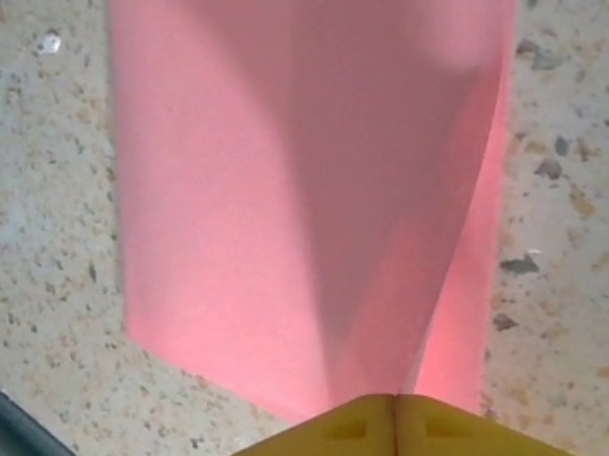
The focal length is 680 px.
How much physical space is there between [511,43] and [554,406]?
0.050m

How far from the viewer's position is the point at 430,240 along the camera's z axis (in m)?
0.101

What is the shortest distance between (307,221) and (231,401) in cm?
5.1

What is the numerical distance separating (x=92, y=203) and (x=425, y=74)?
108mm

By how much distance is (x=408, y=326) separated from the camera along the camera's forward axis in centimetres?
10.8

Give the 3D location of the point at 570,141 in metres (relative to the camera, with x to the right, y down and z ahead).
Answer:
(0.034, -0.011, 0.082)

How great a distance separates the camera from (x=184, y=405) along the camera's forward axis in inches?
6.45

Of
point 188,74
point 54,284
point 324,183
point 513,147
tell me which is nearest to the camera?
point 513,147

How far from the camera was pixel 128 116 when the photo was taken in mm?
156

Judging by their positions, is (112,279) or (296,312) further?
(112,279)

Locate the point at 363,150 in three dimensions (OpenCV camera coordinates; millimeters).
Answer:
(10, -12, 107)

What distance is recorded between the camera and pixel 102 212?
17.3 cm

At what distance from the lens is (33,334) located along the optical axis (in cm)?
22.1

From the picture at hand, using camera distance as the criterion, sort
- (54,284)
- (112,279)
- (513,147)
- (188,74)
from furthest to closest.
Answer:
(54,284) > (112,279) > (188,74) > (513,147)

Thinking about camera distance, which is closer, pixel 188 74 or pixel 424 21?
pixel 424 21

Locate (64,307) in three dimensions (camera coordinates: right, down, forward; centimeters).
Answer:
(-6.7, 2.2, 20.1)

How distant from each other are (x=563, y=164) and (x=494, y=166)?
10mm

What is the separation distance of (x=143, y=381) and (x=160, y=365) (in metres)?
0.011

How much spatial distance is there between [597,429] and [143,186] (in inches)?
4.27

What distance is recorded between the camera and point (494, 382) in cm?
9.8

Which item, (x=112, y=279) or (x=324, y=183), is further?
(x=112, y=279)

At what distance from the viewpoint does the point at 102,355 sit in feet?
0.620

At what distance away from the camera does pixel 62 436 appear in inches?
8.65
